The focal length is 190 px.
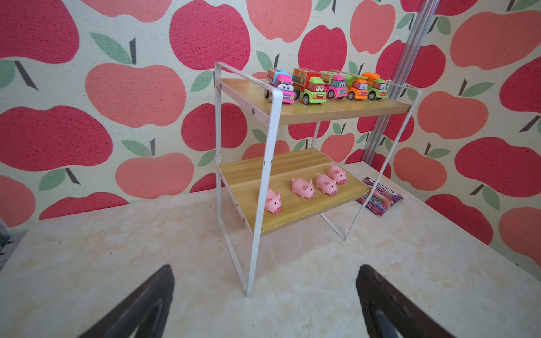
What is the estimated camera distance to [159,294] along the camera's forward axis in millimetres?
81

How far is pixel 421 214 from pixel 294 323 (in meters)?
0.548

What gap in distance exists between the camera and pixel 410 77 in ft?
2.363

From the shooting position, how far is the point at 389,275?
1.427 feet

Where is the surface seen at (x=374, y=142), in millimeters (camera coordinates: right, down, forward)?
(492, -93, 863)

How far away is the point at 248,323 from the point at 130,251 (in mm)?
291

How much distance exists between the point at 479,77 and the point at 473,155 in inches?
8.67

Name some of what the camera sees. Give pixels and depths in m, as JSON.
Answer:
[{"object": "purple candy bag", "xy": [379, 197], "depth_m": 0.617}]

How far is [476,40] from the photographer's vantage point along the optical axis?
55.6cm

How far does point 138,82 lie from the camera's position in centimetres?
41.7

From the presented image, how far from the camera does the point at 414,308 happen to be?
2.55 inches

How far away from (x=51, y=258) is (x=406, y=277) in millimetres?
763

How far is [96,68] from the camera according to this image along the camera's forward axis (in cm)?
37.6

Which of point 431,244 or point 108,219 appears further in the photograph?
point 431,244

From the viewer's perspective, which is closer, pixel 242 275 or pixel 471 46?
pixel 242 275

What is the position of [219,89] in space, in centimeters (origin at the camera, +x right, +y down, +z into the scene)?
(-8.7, -13.1, 35.0)

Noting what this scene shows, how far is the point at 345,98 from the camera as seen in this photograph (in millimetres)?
318

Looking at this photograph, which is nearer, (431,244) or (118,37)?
(118,37)
